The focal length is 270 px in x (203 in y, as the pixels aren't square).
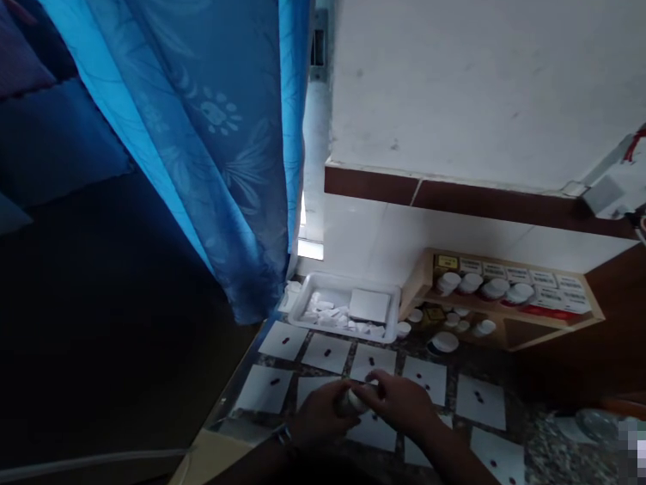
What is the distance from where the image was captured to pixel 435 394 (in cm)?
62.0

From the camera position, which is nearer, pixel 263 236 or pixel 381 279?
pixel 263 236

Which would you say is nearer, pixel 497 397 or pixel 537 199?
pixel 537 199

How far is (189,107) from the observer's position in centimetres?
28.2

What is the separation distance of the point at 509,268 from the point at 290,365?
0.564m

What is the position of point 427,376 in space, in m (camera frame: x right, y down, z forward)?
(0.244, 0.411, 0.648)

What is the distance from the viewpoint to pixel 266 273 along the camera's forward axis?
32.62 inches

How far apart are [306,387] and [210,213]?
53.7cm

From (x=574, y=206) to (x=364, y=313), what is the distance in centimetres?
54.5

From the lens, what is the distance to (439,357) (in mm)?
671

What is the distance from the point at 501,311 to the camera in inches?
21.66

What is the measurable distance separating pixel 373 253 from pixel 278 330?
0.369 metres

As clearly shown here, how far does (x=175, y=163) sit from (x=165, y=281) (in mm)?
1358

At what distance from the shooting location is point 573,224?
405 millimetres

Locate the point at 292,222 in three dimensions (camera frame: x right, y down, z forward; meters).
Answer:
(-0.062, -0.057, 0.560)

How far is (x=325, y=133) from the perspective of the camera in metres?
0.463

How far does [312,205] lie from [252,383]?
21.89 inches

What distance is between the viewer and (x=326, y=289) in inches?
32.05

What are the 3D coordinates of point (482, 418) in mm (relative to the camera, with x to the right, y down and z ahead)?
(331, 483, 583)

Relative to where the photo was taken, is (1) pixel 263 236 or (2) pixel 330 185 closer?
(1) pixel 263 236

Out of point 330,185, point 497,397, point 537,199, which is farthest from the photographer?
point 330,185

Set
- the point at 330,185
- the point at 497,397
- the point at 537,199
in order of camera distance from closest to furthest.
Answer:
1. the point at 537,199
2. the point at 497,397
3. the point at 330,185

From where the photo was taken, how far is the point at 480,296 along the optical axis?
0.543m
